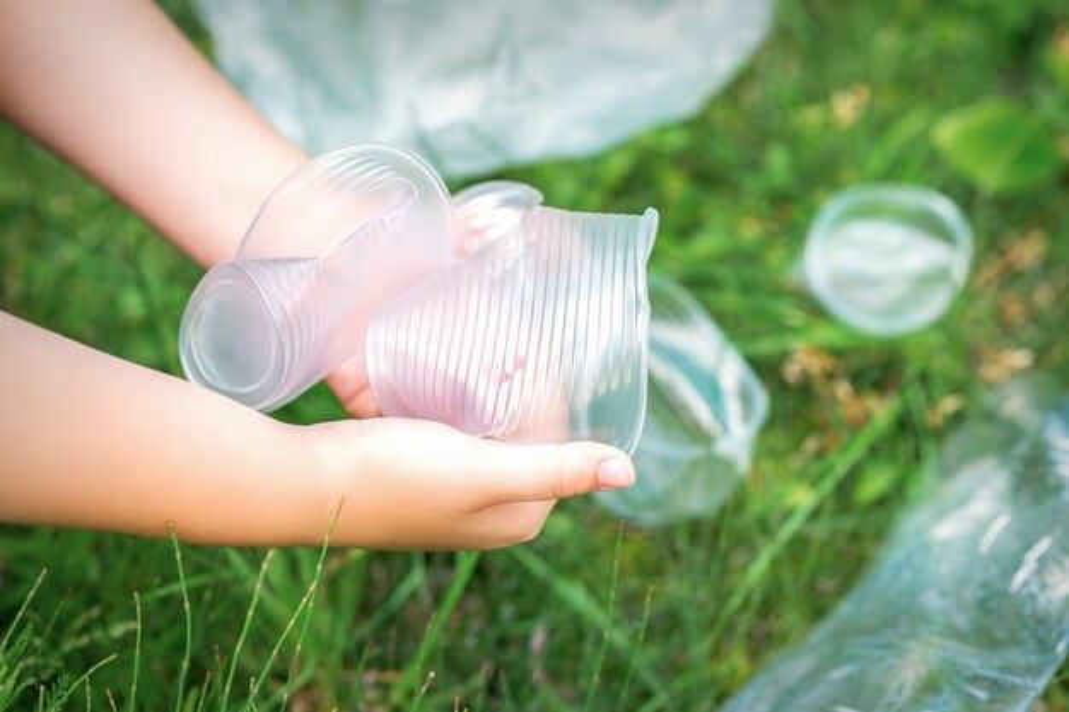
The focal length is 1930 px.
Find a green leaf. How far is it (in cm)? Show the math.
Position in the image: (998, 147)
Endpoints: (934, 127), (1061, 166)
Apparent size = √((1061 − 934)² + (166 − 127)²) = 133 px
Physical size ≈ 5.7 cm
Depth = focal length × physical size ÷ apparent size = 1930 × 5.7 ÷ 133 = 82.7 cm
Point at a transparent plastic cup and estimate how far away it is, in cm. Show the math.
Position in the image: (525, 328)
Endpoints: (374, 390), (644, 280)
Apparent size = √((644 − 374)² + (390 − 280)²) = 292 px
Physical size ≈ 8.1 cm
Depth = focal length × physical size ÷ apparent size = 1930 × 8.1 ÷ 292 = 53.5 cm
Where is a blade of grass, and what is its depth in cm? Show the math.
Position in the image: (806, 511)
Endpoints: (709, 639), (900, 391)
Apparent size = √((900 − 709)² + (639 − 391)²) = 313 px
Physical size ≈ 11.7 cm
Depth = focal length × physical size ÷ apparent size = 1930 × 11.7 ÷ 313 = 72.1 cm
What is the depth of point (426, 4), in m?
0.865
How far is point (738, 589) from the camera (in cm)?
67.8
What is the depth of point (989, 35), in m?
0.942
